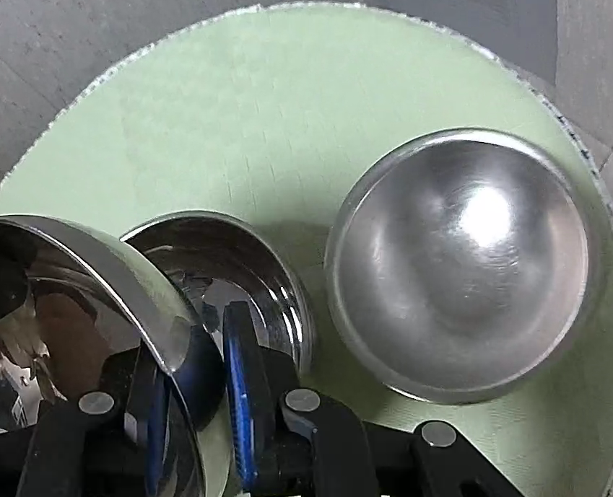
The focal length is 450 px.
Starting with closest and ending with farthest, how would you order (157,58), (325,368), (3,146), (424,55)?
(325,368), (424,55), (157,58), (3,146)

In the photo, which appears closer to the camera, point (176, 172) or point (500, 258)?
point (500, 258)

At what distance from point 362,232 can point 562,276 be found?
9.7cm

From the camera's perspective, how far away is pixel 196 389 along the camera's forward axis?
0.097m

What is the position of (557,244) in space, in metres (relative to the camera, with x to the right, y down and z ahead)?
(0.116, 0.001, 0.182)

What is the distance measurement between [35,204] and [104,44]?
1.158 metres

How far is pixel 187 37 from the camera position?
0.393 meters

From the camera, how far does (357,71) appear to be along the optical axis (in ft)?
0.982

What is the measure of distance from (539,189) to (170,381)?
6.90 inches

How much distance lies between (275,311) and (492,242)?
0.107 meters

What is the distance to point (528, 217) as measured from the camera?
194 mm

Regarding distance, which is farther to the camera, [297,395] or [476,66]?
[476,66]

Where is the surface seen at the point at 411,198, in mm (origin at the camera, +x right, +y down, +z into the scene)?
(51, -23, 211)

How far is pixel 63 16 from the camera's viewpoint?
115.3 cm

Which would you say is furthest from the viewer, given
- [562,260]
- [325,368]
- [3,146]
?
[3,146]

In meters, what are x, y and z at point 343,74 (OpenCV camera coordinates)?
(0.030, -0.122, 0.303)

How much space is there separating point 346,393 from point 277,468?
15.0 centimetres

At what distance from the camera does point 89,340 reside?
13.6cm

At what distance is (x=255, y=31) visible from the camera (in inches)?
14.13

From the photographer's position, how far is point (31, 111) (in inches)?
51.92

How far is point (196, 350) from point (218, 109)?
275 mm

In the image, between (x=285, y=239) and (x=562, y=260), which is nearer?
(x=562, y=260)

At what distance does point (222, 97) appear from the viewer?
0.341 m
